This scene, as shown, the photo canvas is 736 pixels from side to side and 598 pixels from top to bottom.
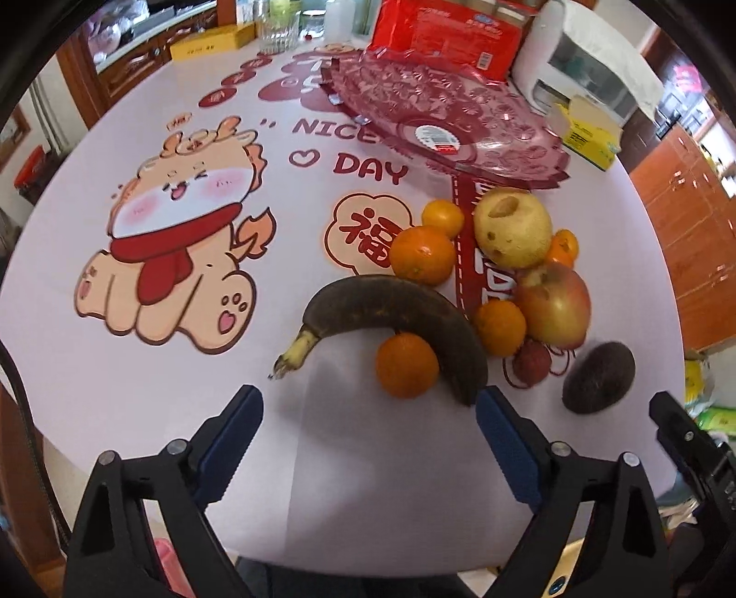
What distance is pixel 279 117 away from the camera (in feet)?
0.87

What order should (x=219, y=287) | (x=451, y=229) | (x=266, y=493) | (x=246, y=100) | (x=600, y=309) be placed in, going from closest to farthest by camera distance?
(x=266, y=493)
(x=219, y=287)
(x=451, y=229)
(x=600, y=309)
(x=246, y=100)

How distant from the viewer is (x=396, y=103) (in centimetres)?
28.6

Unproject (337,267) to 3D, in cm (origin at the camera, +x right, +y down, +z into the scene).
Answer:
(-2.1, -3.4, 21.0)

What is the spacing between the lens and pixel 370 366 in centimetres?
19.0

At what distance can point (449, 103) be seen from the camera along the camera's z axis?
297 mm

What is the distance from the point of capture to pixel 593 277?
10.04 inches

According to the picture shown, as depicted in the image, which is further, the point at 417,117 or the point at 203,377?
the point at 417,117

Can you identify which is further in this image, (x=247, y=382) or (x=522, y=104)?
(x=522, y=104)

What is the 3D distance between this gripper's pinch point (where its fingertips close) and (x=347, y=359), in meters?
0.06

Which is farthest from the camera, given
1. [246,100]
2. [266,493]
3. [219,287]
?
[246,100]

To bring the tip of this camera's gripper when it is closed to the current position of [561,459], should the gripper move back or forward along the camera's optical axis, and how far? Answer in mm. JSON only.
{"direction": "back", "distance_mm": 70}

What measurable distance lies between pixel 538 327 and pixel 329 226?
17.9 centimetres

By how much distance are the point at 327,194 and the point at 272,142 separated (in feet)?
0.33

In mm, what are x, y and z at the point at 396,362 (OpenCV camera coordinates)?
(17, 29, 162)

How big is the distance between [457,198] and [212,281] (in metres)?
0.23

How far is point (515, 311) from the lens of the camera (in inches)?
7.00

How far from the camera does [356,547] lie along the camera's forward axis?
146 millimetres

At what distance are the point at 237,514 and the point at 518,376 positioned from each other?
9.08 inches

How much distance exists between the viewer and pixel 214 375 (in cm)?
17.2

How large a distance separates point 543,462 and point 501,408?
0.101 feet

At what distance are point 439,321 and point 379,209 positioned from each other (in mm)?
117

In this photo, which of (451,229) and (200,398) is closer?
(200,398)

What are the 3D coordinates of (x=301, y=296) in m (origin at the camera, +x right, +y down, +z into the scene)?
(-0.046, -0.012, 0.199)

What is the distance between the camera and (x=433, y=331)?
0.17m

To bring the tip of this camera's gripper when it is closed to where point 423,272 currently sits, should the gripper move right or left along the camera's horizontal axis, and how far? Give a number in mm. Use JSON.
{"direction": "right", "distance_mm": 38}

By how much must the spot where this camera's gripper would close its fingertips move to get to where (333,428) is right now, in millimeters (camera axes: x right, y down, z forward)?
(-21, 41, 43)
